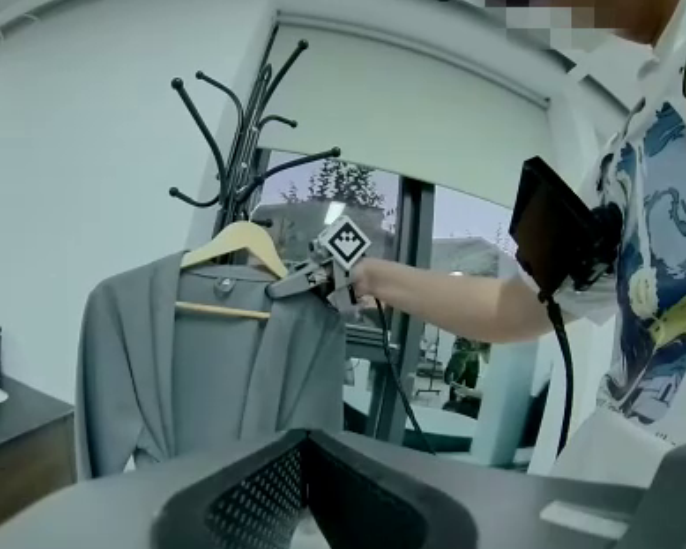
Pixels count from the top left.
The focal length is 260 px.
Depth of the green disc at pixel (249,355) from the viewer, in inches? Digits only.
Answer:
Can't see any green disc.
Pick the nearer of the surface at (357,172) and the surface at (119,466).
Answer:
surface at (119,466)
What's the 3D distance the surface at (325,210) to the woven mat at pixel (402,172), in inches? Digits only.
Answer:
No woven mat visible.
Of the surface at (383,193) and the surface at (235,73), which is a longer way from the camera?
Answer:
surface at (383,193)
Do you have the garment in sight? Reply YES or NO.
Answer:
YES.
